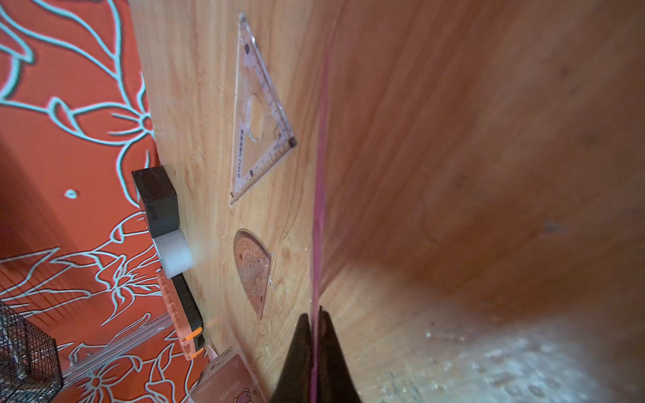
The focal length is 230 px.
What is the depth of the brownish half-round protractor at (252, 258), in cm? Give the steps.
Real size ≈ 7.5 cm
Edges: (247, 230), (263, 309)
Size in pixels = √((263 − 247)² + (309 − 230)²) = 81 px
Depth = focal length × real size / size in pixels = 230 × 7.5 / 81 = 21.3 cm
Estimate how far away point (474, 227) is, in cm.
6.3
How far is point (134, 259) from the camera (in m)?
0.578
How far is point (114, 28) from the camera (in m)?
0.300
